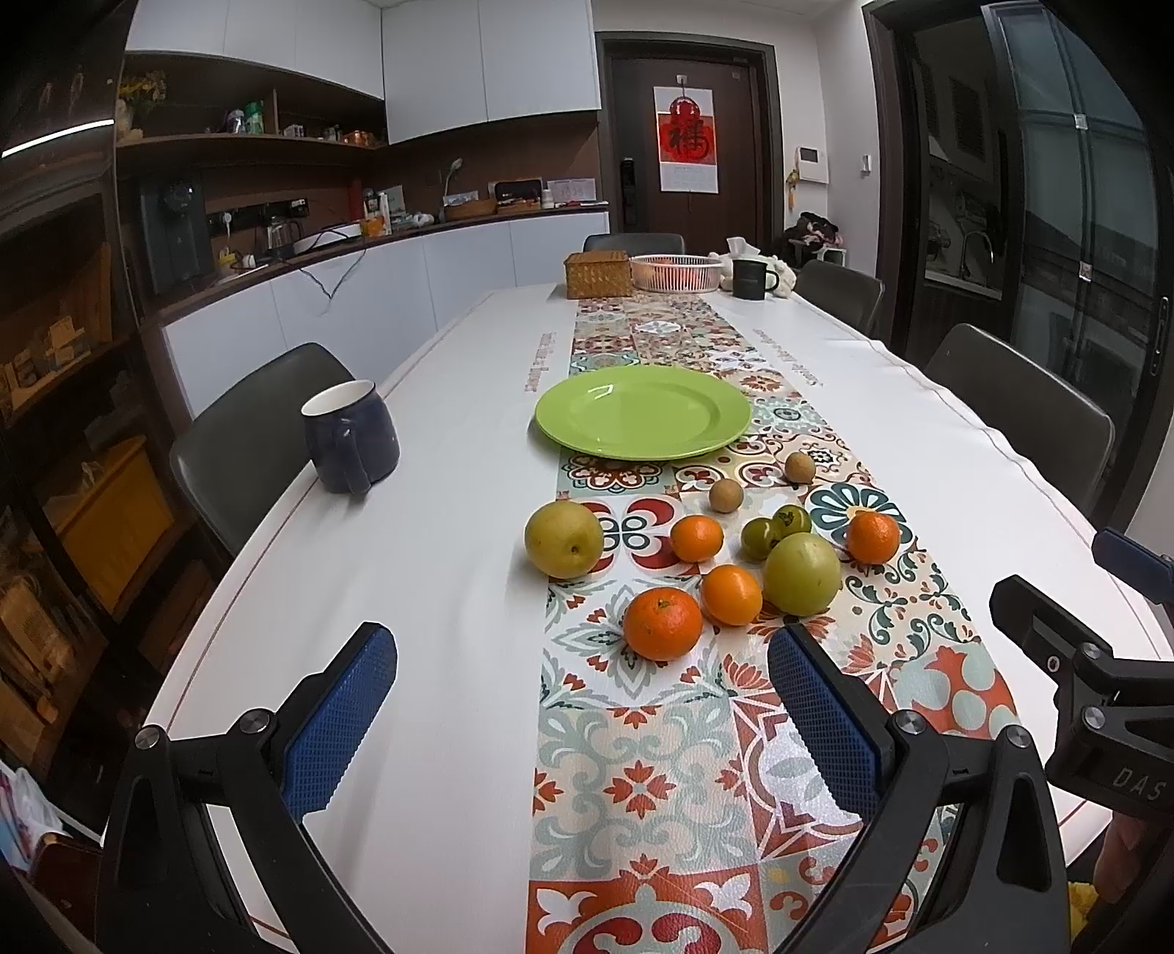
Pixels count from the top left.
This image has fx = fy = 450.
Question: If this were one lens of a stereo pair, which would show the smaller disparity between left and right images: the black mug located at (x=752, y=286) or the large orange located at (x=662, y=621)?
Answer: The black mug

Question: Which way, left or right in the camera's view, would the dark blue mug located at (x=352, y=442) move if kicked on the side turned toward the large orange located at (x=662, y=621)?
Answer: Left

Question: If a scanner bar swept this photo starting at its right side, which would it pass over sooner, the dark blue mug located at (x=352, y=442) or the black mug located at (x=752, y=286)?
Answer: The black mug

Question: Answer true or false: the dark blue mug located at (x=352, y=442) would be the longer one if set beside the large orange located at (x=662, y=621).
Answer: True

